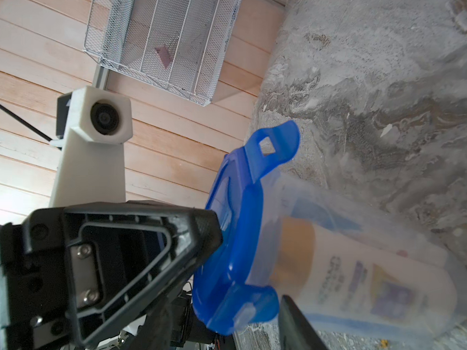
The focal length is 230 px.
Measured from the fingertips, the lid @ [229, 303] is 4 mm away.
